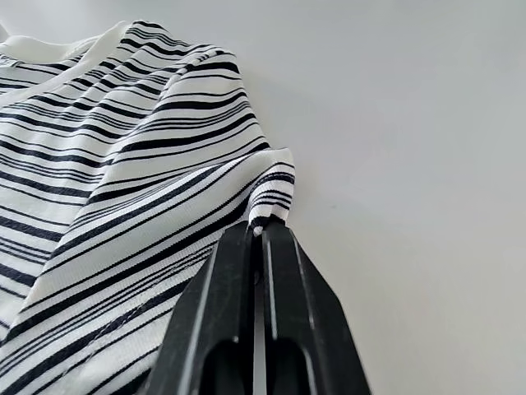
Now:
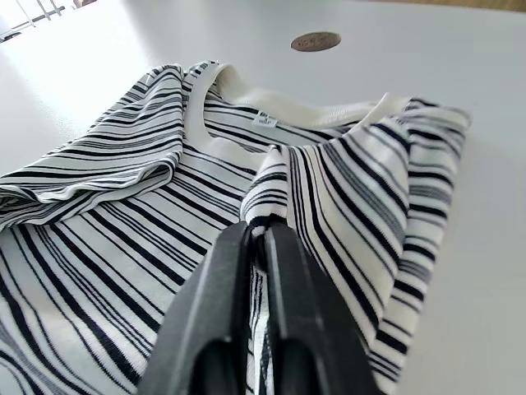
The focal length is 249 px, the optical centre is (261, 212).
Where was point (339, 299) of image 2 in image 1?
on the gripper
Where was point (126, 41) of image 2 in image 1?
out of view
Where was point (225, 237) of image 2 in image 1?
on the gripper
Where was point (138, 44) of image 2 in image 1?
out of view
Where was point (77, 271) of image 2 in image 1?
out of view
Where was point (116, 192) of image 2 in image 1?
out of view
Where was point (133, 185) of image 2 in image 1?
out of view
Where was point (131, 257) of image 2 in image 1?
out of view
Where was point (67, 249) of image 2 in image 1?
out of view
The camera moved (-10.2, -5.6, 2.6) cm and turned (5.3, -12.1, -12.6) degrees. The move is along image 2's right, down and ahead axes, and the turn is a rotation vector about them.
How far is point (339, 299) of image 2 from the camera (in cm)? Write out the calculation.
In image 1: it moves with the camera, so can't triangulate
Depth by eye ≈ 6.3 cm
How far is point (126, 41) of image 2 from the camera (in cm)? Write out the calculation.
In image 1: out of view, so can't triangulate
Depth by eye ≈ 38.6 cm
